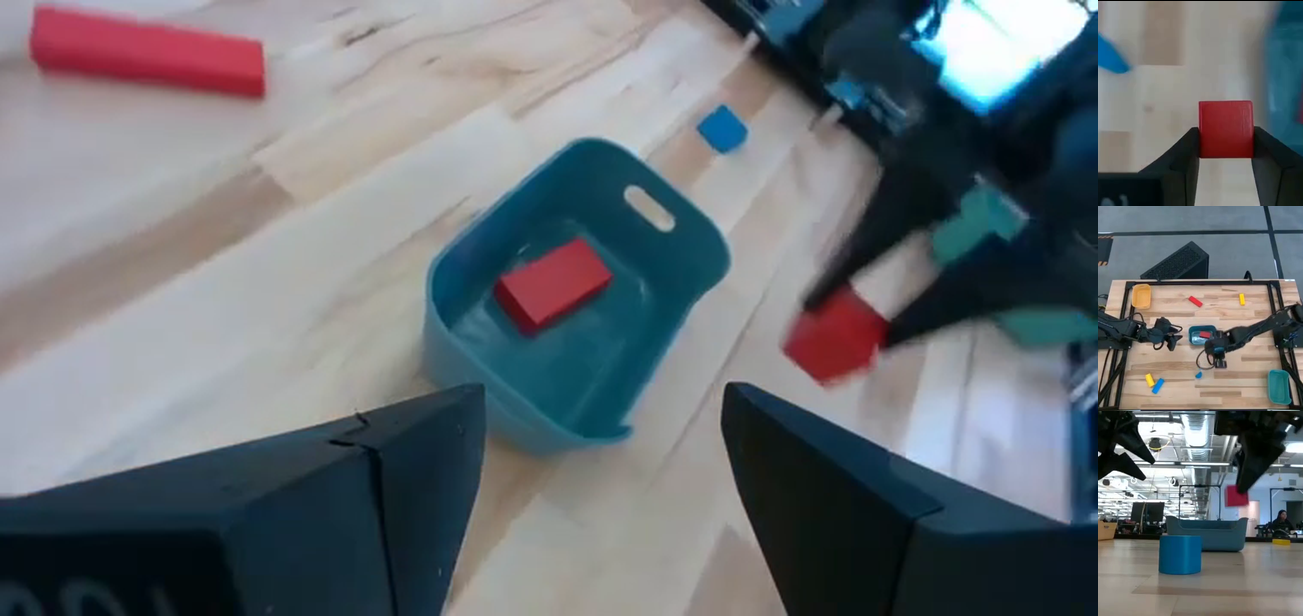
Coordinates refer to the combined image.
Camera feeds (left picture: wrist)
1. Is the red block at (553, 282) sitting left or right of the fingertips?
Should be left.
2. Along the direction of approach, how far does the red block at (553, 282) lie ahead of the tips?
That'd be 7.1 in.
